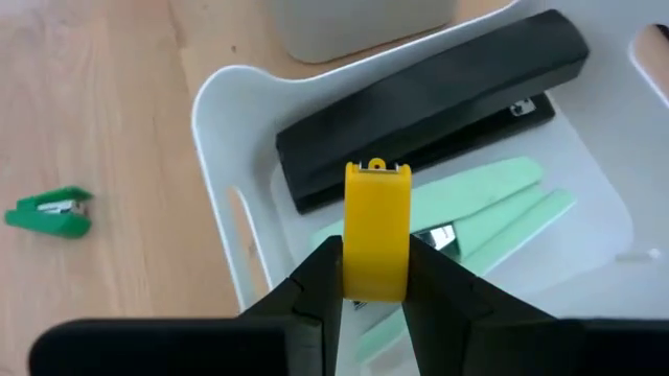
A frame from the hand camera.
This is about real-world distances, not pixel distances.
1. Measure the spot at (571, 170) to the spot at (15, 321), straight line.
~0.326 m
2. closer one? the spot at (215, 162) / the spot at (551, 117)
The spot at (215, 162)
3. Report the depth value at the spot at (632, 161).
~0.168 m
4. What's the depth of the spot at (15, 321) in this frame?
~0.189 m
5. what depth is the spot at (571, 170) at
~0.191 m
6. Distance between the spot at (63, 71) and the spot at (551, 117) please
~0.327 m
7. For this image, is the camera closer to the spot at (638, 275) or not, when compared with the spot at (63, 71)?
Yes
